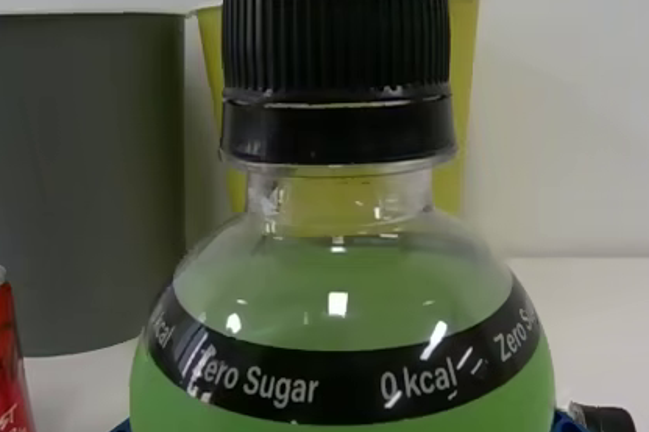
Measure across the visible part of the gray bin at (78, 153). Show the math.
Real span ≈ 22.5 cm
Opposite edges: (78, 14), (78, 350)
Apparent span = 350 - 14 = 336 px
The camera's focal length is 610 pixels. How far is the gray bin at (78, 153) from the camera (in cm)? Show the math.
Distance from the camera = focal length × real span / apparent span = 610 × 22.5 / 336 = 40.8 cm
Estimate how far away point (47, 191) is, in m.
0.385
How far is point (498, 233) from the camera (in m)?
0.570
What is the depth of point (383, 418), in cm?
8.3
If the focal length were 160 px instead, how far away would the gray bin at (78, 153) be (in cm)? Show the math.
Distance from the camera = focal length × real span / apparent span = 160 × 22.5 / 336 = 10.7 cm
